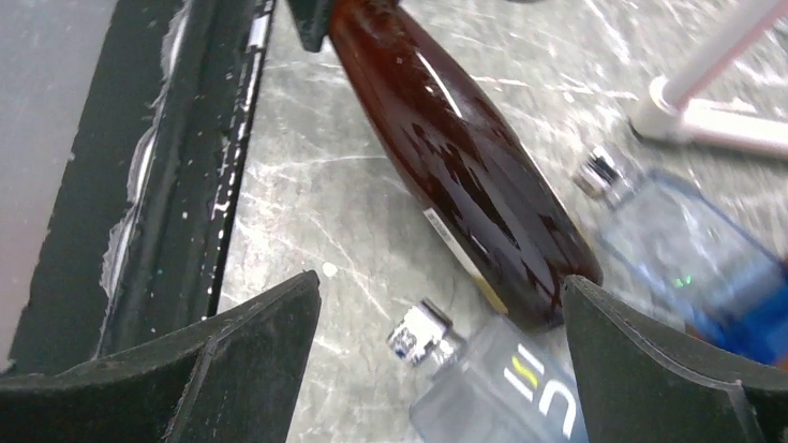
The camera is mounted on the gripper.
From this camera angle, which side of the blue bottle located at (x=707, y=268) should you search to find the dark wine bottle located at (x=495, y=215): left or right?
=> Left
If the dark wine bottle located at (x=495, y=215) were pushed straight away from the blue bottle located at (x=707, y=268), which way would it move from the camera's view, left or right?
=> Left
